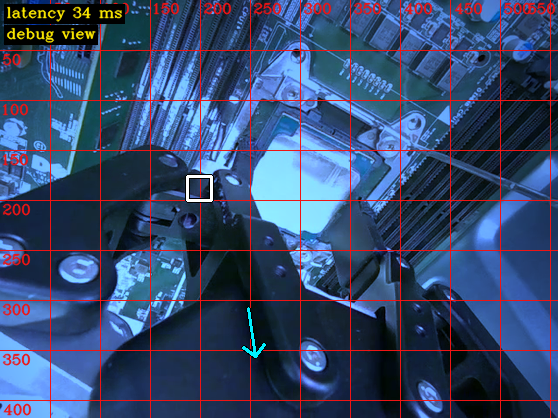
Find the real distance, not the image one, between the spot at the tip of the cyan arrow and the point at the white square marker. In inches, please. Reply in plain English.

The Euclidean distance from the spot at the tip of the cyan arrow to the point at the white square marker measures 2.4 inches.

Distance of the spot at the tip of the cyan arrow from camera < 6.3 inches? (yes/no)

Yes.

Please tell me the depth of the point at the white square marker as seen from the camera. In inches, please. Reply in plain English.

Seen from the camera, the point at the white square marker lies at a depth of 4.4 inches.

